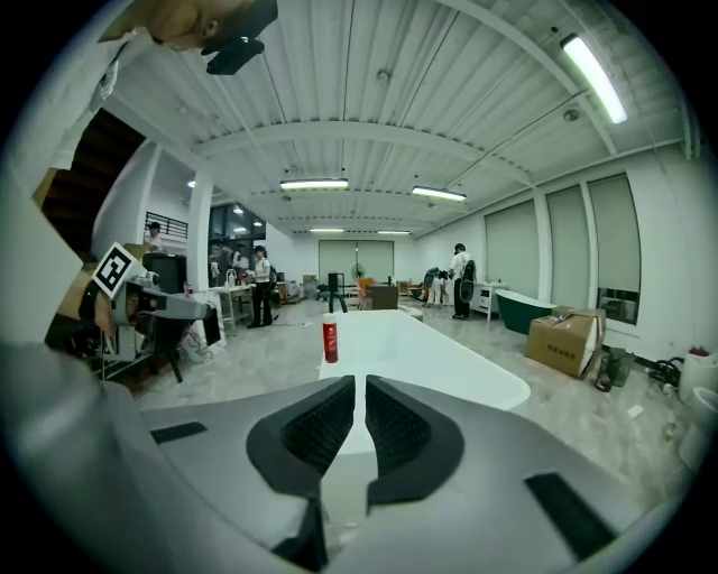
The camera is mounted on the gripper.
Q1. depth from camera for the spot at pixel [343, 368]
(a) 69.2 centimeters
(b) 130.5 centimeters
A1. (a) 69.2 centimeters

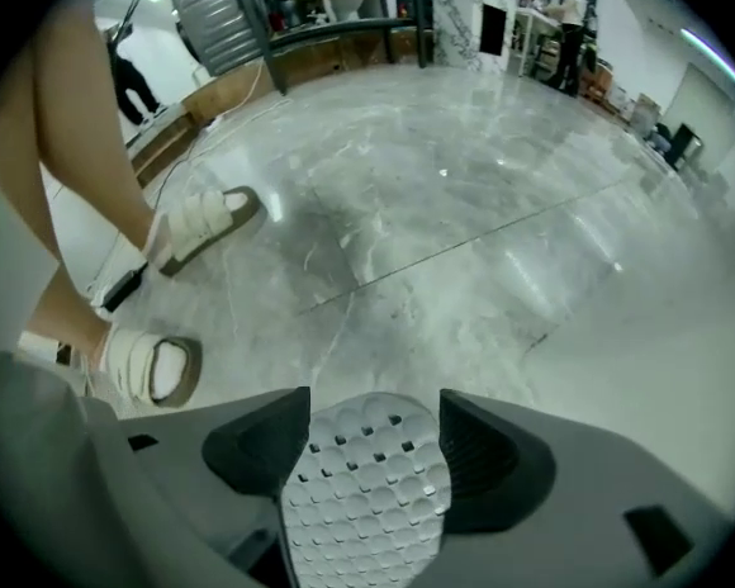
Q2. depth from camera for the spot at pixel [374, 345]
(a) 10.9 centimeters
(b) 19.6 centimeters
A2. (b) 19.6 centimeters

